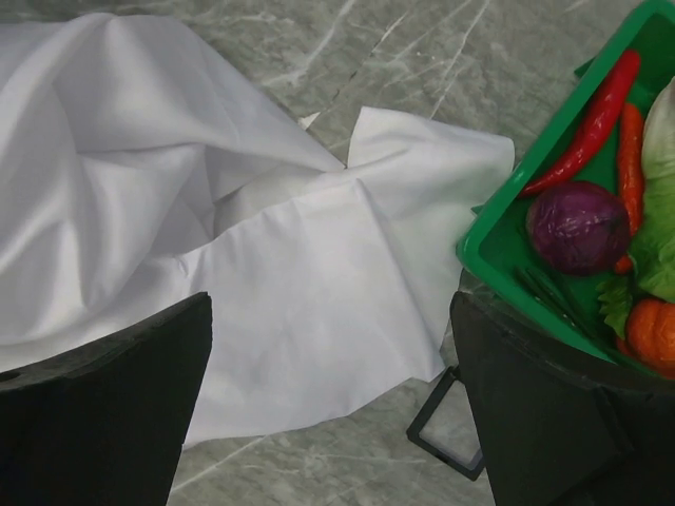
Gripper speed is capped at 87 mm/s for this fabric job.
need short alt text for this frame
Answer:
White cloth on a grey marbled surface beside a green bin of vegetables.
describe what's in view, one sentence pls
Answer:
Two black gripper jaws are over a crumpled white cloth on a grey marbled surface, with a black square frame and a green bin of vegetables to the right.
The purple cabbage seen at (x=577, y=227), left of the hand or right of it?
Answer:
Right
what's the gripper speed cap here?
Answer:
87 mm/s
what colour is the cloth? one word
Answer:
White
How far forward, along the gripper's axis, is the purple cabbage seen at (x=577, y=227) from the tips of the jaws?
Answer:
12.6 centimetres
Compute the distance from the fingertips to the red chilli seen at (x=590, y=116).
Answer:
30.1 centimetres
